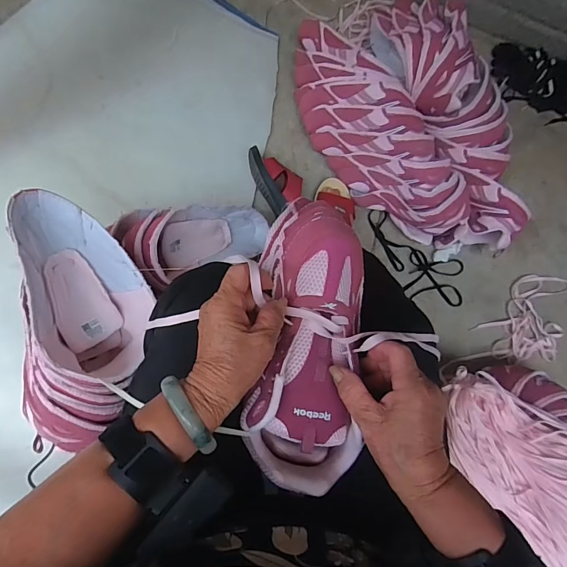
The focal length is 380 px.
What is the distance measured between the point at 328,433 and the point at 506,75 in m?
0.977

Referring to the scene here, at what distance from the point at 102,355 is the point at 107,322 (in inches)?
2.66

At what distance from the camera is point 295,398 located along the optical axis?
328 mm

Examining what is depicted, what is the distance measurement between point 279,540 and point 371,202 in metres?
0.670

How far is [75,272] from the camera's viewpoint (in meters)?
0.500

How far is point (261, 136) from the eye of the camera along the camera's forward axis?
0.830 m

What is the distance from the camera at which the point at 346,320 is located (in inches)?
14.00

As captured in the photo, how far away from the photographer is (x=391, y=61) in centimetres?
84.5

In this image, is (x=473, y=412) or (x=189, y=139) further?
(x=189, y=139)

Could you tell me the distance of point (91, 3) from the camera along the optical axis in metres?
0.645

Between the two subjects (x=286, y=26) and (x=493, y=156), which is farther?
(x=286, y=26)

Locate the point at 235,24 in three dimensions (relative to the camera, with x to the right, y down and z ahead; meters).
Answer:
(-0.100, -0.527, 0.775)

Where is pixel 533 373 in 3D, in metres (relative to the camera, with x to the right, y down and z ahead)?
(0.507, 0.183, 0.777)

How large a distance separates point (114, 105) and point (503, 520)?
882 mm

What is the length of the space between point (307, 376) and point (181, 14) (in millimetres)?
760

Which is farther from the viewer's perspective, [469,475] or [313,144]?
[313,144]

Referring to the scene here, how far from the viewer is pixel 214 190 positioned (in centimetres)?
81.0

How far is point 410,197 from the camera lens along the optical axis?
73.6 cm

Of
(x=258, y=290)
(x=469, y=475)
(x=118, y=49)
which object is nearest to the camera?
(x=258, y=290)

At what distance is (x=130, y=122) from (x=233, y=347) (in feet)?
2.226

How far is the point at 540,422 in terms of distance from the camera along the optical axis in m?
0.672

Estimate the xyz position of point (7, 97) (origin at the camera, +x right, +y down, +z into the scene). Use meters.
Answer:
(-0.454, -0.306, 0.608)

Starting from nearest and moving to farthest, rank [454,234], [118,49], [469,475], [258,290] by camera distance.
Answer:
[258,290]
[469,475]
[118,49]
[454,234]
